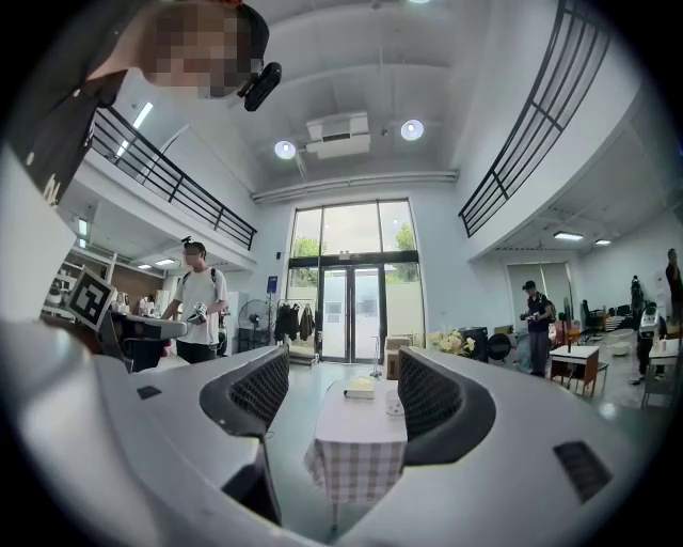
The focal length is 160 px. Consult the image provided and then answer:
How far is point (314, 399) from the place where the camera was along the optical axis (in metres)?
1.756

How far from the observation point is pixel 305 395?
182.5 centimetres

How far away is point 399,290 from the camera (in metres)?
3.629

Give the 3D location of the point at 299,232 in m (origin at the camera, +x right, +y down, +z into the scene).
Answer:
(-1.230, -1.065, 4.617)

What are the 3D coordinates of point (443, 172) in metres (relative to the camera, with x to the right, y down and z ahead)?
(2.735, -2.551, 3.476)

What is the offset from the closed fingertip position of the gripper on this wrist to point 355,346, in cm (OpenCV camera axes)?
(35.6, 175.7, 336.8)

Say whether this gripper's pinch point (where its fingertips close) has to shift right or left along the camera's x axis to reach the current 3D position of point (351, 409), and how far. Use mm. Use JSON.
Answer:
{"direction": "right", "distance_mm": 54}

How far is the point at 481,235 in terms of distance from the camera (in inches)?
103.20

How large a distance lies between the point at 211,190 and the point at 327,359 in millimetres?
4917

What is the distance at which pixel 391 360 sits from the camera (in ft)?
8.375

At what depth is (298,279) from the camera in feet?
13.807

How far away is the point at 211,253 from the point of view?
9.678 ft

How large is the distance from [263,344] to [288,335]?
2.222 ft

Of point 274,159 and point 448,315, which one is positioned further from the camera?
point 274,159

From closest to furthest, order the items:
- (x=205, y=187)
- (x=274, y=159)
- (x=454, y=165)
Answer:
(x=205, y=187) → (x=454, y=165) → (x=274, y=159)

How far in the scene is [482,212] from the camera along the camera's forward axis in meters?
2.688

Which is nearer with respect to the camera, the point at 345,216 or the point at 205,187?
the point at 205,187

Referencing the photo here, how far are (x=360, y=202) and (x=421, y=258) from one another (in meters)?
2.353

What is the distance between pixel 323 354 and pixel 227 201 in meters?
4.589

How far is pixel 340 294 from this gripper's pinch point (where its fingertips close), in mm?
3826

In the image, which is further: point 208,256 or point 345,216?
point 345,216

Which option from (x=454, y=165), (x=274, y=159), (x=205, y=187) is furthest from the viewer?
(x=274, y=159)

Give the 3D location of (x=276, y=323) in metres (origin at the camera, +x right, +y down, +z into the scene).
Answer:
(-1.484, 1.278, 3.479)

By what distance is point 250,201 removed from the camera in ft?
14.253

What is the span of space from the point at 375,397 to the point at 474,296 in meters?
3.695

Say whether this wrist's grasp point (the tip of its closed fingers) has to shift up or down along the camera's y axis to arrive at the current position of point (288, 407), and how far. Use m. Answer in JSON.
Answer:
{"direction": "down", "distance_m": 1.596}

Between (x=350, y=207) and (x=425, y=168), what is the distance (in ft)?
8.272
